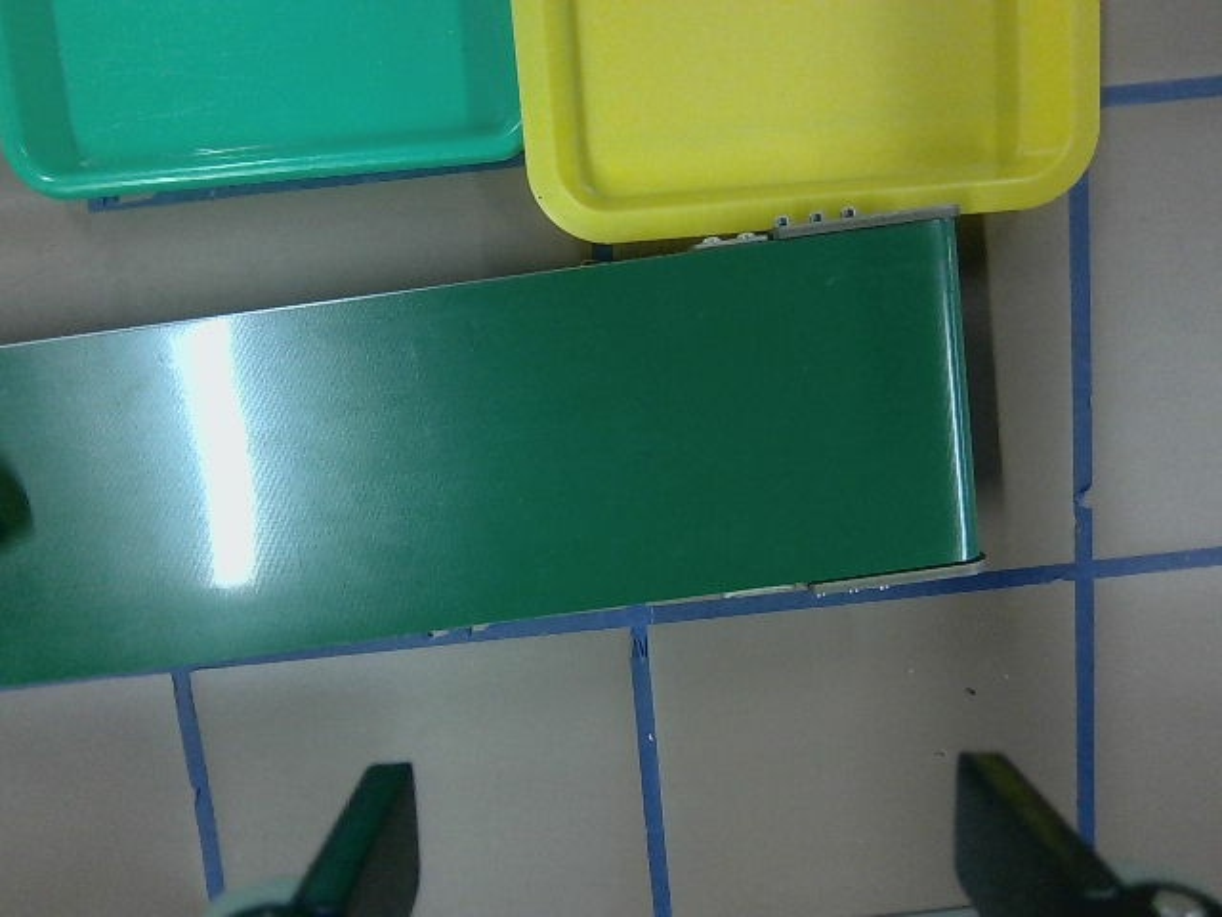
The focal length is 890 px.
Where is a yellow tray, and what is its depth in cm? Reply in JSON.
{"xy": [680, 115], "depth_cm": 43.3}
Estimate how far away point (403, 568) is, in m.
0.395
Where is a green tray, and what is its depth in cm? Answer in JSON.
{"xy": [732, 419], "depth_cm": 38.7}
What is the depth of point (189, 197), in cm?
43.6
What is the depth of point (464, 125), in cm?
43.1
